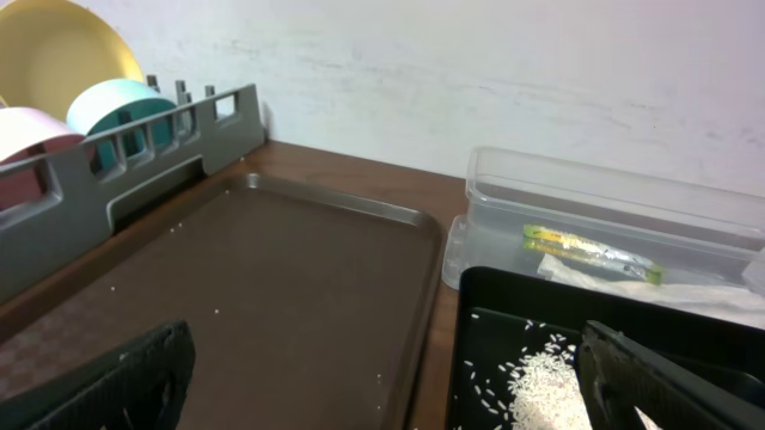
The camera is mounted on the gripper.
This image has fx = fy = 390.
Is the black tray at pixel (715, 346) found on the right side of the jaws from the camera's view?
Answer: yes
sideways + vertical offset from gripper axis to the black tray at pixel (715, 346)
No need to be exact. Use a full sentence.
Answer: To center the black tray at pixel (715, 346) on the tool axis, the gripper moves 11 inches to the right and 6 inches down.
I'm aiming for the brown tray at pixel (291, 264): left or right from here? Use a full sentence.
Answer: Measured against the claw, the brown tray at pixel (291, 264) lies left.
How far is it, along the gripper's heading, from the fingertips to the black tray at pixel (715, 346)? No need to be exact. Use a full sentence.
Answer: In the gripper's forward direction, the gap from the tips to the black tray at pixel (715, 346) measures 7 inches.
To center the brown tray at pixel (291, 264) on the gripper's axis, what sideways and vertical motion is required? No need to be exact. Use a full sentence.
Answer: Aligning the claw with the brown tray at pixel (291, 264) in the gripper frame takes 4 inches to the left and 5 inches down.
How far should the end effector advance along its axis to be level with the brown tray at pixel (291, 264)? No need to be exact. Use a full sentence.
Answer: Depth-wise, along the approach, the brown tray at pixel (291, 264) lies in front of the fingers by 10 inches.
